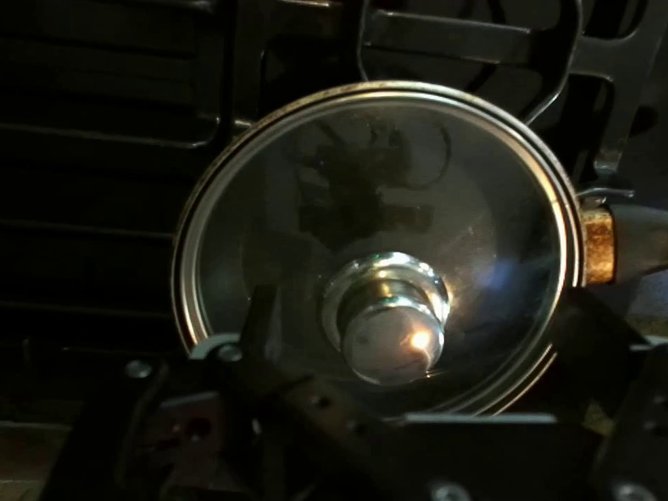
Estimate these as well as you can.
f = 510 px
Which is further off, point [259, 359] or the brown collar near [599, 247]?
the brown collar near [599, 247]
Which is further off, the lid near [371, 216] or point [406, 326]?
the lid near [371, 216]
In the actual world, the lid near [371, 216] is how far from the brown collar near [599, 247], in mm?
109 millimeters
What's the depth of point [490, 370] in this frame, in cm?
28.0 centimeters
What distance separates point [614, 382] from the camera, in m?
0.130 meters
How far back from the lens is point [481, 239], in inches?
10.3 inches
